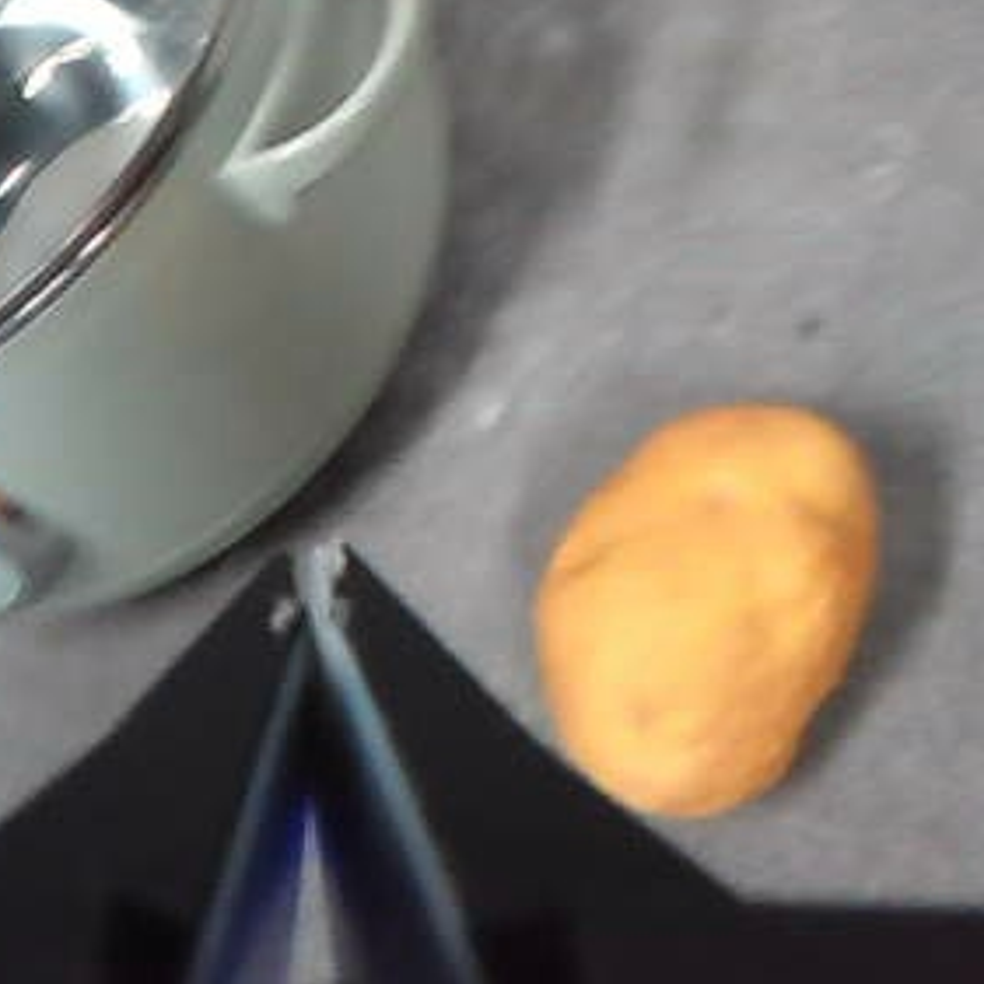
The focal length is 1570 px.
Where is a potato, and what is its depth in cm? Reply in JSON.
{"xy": [709, 600], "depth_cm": 32.5}
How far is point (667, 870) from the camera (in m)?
0.082
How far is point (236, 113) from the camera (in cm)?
35.3
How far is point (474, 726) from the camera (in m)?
0.098
